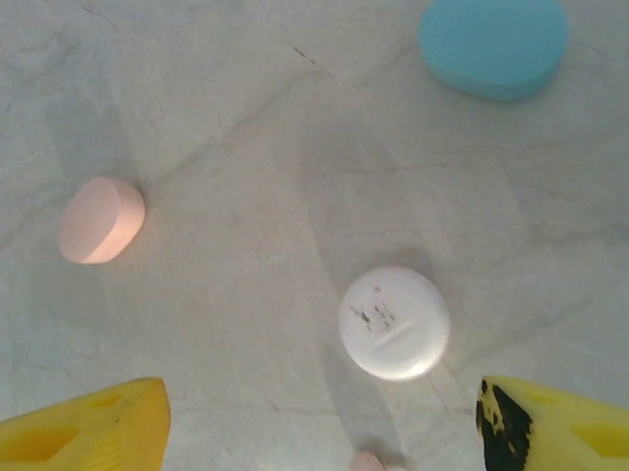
Question: Could you tell me how far apart the surface at [387, 170] and the surface at [243, 107] really are? Round it.
Answer: ~4 inches

Question: Of the surface at [42, 199] and the surface at [430, 34], which sits deeper in the scene?
Answer: the surface at [42, 199]

Question: Find the depth of the surface at [488, 400]. Round it.
Answer: ~3 inches

Question: Which is more close to camera, the surface at [539, 13] or the surface at [243, 107]?
Answer: the surface at [539, 13]

Question: What's the depth to the surface at [387, 170]? Round it.
Answer: ~8 inches

Question: Give the depth of the surface at [179, 290] relative to the camera. Round it.
Answer: ~10 inches

